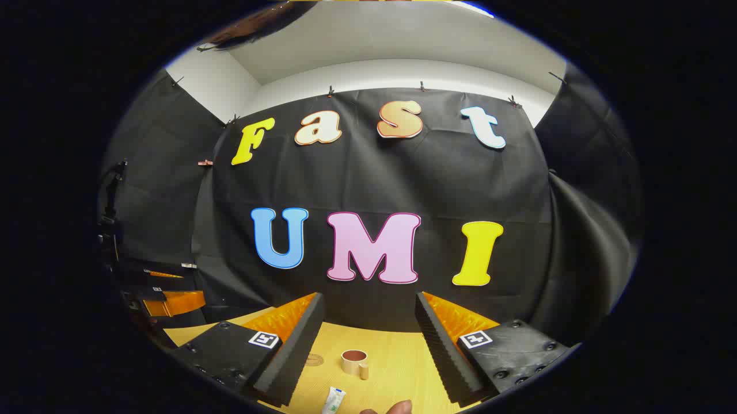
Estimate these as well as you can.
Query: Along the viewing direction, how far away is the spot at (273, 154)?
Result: 80.4 cm.
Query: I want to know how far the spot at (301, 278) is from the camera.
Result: 74.6 cm.
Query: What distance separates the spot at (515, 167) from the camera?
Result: 61.4 cm.
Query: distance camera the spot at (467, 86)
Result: 74.7 cm.
